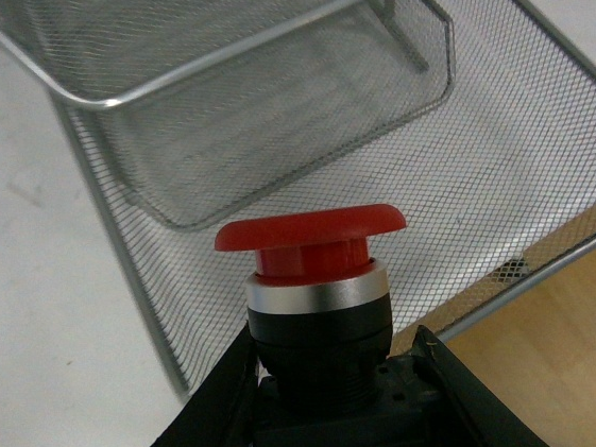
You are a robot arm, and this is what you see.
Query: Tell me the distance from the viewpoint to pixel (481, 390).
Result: 7.6cm.
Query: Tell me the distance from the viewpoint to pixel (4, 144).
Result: 34.4cm.
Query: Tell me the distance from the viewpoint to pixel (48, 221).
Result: 31.3cm.
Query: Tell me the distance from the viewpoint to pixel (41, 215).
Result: 31.6cm.
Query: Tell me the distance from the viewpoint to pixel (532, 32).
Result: 21.3cm.
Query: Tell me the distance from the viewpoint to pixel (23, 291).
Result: 29.0cm.
